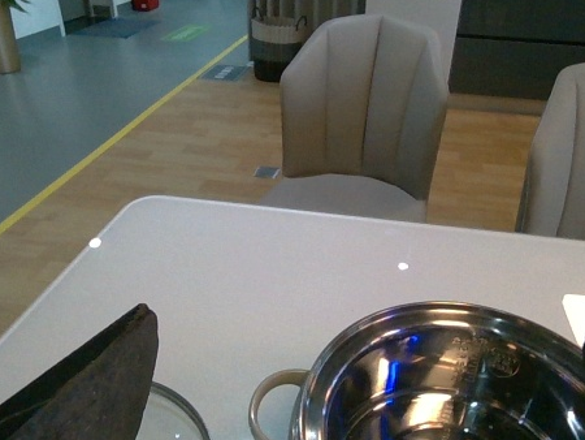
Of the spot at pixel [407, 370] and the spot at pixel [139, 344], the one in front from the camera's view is the spot at pixel [139, 344].
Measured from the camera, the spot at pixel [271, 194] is 151 cm away.
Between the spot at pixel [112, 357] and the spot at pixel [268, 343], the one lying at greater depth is the spot at pixel [268, 343].
